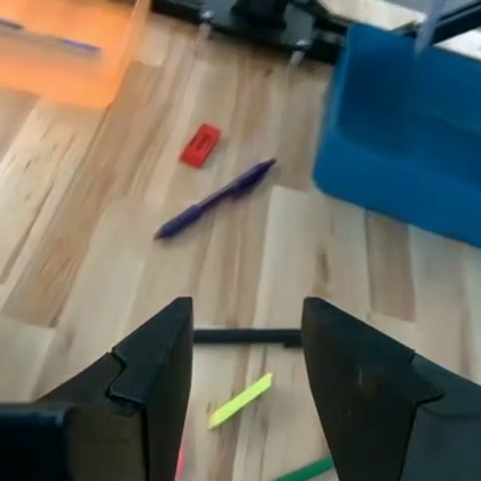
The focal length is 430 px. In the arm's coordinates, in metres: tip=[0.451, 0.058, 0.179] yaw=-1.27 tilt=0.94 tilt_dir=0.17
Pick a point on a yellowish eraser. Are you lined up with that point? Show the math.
Yellowish eraser: pixel (258, 388)
Going straight down, the gripper lands at: (175, 442)
Error right in the picture ≈ 0.049 m
Error up in the picture ≈ 0.031 m
Picture right, in the arm's axes = (cos(yaw), sin(yaw)) = (cos(-1.27), sin(-1.27)) = (0.296, -0.955)
Picture up, in the arm's axes = (-sin(yaw), cos(yaw)) = (0.955, 0.296)
Move = error right × picture right + error up × picture up = 0.049 × (0.296, -0.955) + 0.031 × (0.955, 0.296) = (0.044, -0.038) m
Goal = tip + move = (0.451, 0.058) + (0.044, -0.038) = (0.495, 0.020) m
Distance to move = √(0.044² + (-0.038)²) = 0.058 m
Lined up (within 0.02 m)? 0.058 ≥ 0.02, so no
